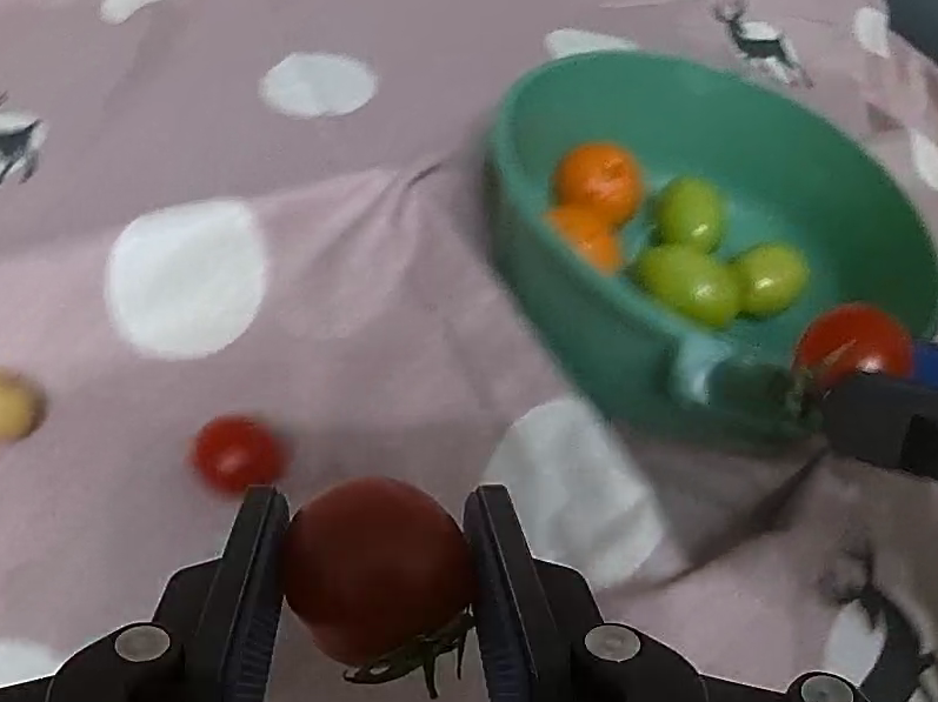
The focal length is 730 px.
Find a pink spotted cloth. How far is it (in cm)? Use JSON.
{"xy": [198, 22], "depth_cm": 45.1}
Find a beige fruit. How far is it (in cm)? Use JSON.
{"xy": [2, 405], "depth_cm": 23.6}
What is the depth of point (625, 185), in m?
0.33
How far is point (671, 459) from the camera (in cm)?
25.8
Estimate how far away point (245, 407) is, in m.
0.27
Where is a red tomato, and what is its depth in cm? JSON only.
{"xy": [374, 563], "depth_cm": 10.0}
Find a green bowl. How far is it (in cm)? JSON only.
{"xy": [793, 181], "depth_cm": 33.0}
